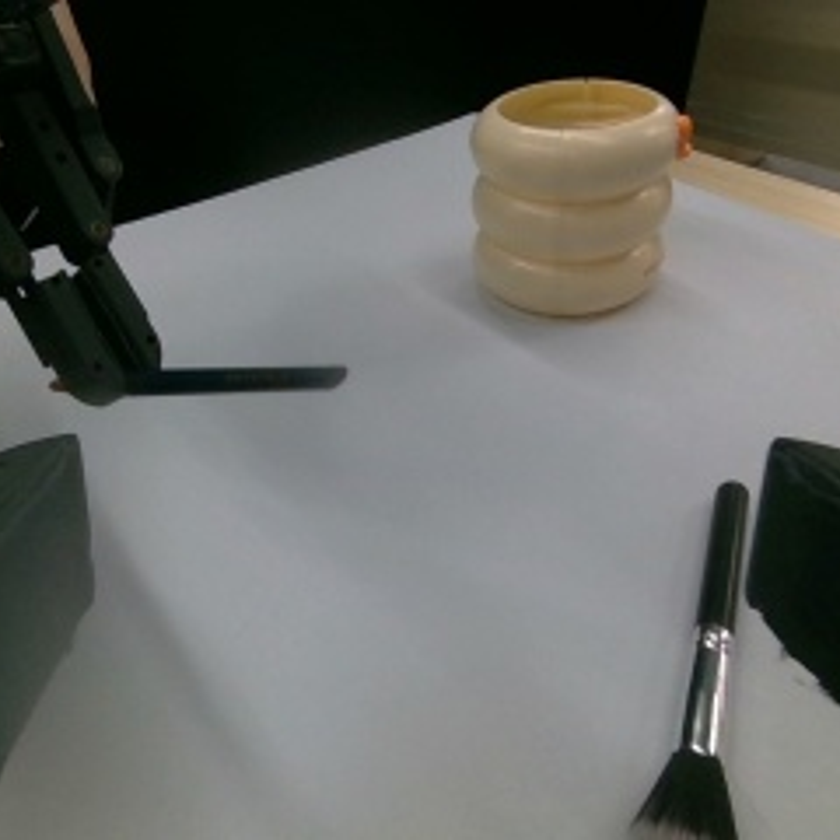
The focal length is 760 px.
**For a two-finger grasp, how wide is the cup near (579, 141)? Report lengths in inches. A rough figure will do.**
Best guess: 4 in.

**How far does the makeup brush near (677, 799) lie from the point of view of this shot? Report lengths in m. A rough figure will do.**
0.20 m from the camera.

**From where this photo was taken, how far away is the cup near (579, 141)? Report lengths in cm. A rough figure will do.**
Approximately 35 cm.

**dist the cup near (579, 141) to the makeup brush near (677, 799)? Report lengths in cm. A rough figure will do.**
About 27 cm apart.

